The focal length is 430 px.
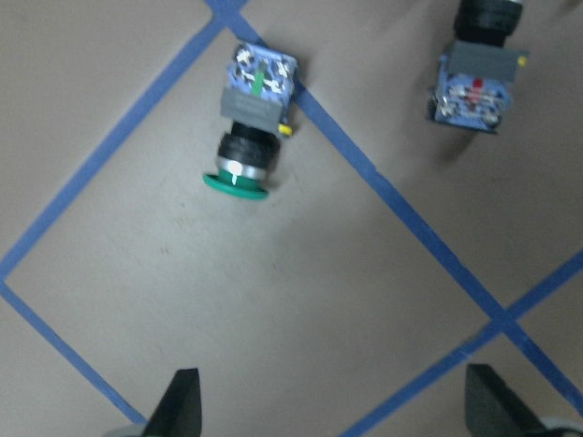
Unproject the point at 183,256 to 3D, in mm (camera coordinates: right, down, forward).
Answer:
(-68, 24, 274)

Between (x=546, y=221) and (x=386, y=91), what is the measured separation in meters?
0.117

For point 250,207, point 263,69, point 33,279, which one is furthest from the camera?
point 33,279

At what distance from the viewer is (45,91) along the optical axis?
26.3cm

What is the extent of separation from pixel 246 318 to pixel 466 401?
160 mm

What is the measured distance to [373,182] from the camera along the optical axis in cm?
25.1

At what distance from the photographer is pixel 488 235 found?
0.248 metres

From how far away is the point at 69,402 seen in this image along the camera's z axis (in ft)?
1.012

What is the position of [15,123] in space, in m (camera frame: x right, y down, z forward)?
(-0.171, -0.059, 0.270)

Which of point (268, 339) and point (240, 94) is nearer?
point (240, 94)

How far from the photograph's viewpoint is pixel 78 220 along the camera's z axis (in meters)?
0.278

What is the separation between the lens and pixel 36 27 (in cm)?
25.6

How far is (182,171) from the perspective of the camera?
0.863ft

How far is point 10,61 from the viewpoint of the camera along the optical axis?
0.860 ft

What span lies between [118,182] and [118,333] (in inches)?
4.04

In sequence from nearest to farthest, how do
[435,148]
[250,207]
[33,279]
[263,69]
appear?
[263,69]
[435,148]
[250,207]
[33,279]

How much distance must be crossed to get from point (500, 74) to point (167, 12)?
180mm

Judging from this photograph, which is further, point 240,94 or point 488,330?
point 488,330

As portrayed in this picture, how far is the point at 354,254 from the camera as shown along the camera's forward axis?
10.25 inches

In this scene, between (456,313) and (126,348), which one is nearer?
(456,313)

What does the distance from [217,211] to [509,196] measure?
0.170 m

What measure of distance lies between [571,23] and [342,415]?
0.264 m

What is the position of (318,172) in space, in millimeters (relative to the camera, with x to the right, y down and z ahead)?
(16, -27, 253)
